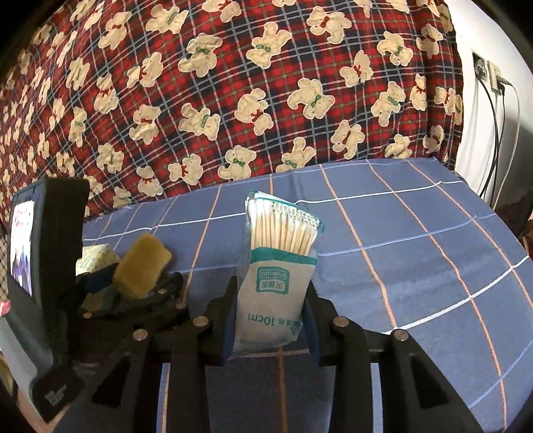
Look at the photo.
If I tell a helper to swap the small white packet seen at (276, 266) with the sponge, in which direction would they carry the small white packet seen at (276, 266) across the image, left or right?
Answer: left
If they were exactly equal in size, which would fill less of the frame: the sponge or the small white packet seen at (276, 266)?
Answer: the sponge
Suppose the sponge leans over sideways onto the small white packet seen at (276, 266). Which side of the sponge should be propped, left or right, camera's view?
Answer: right
